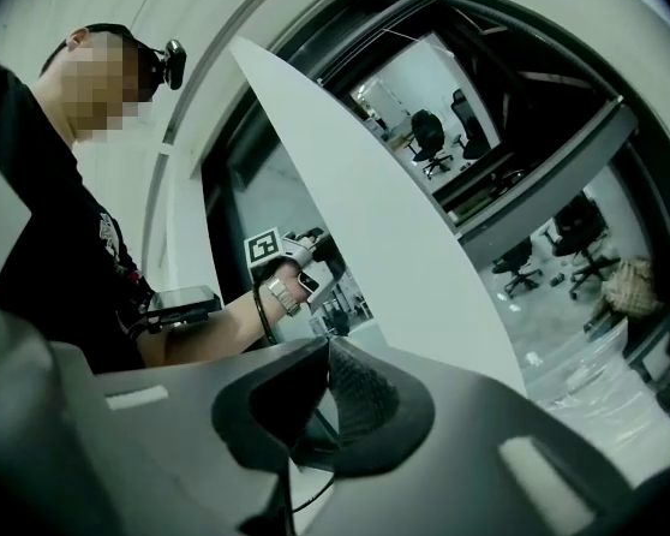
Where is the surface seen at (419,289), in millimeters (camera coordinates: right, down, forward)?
(62, 16, 127)

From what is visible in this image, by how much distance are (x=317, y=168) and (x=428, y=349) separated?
19.5cm

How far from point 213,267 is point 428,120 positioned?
3935mm

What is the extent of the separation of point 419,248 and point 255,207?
1.267 metres

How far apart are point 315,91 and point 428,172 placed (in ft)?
11.634

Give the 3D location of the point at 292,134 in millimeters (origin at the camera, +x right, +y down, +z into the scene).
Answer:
(-55, -171, 193)

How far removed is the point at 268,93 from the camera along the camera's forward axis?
0.735ft

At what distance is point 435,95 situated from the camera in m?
2.355

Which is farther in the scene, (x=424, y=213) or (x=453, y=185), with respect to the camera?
(x=453, y=185)

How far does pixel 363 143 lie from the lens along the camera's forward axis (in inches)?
5.58

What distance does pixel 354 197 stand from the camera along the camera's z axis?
15.2 centimetres

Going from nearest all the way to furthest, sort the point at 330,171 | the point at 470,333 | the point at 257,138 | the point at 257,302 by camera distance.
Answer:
the point at 470,333 < the point at 330,171 < the point at 257,302 < the point at 257,138

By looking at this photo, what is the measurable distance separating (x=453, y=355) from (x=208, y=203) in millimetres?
1742

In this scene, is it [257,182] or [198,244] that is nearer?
[198,244]

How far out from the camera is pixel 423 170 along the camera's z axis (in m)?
2.887

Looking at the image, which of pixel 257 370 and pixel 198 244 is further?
pixel 198 244

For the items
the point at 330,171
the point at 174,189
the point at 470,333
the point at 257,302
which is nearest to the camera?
the point at 470,333

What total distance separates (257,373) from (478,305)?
0.134 m

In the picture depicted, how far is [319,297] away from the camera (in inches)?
12.02

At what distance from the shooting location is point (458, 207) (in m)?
0.860

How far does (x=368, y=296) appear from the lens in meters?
0.151

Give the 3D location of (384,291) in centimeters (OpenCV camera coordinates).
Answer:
(4.0, 1.9, 14.3)

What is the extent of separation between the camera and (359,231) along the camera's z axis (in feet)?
0.498
